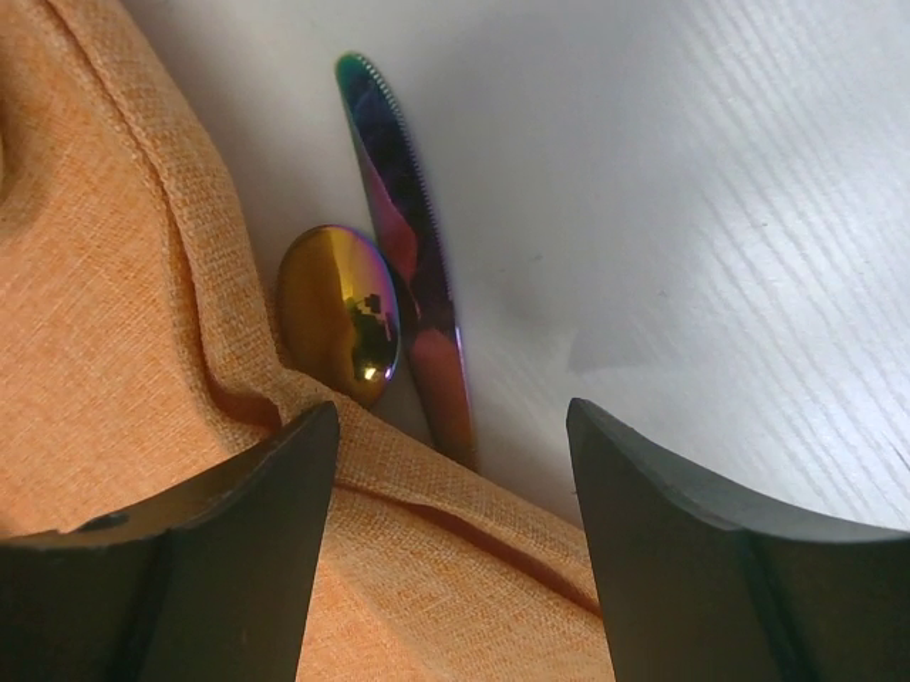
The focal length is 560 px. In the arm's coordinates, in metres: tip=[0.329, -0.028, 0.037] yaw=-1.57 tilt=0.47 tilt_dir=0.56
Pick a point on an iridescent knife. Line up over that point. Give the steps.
Iridescent knife: at (405, 213)
Where the gripper would land: (472, 370)
Error right in the image: about -0.018 m
Error up in the image: about 0.047 m
Image right, in the arm's axes = (cos(yaw), sin(yaw)) = (cos(-1.57), sin(-1.57)) = (0.001, -1.000)
Image up, in the arm's axes = (-sin(yaw), cos(yaw)) = (1.000, 0.001)
Move = error right * image right + error up * image up = -0.018 * (0.001, -1.000) + 0.047 * (1.000, 0.001) = (0.047, 0.018) m
Target = tip + move = (0.329, -0.028) + (0.047, 0.018) = (0.376, -0.010) m
Length of the move = sqrt(0.047^2 + 0.018^2) = 0.050 m
Already lined up (within 0.02 m)? 0.050 >= 0.02, so no
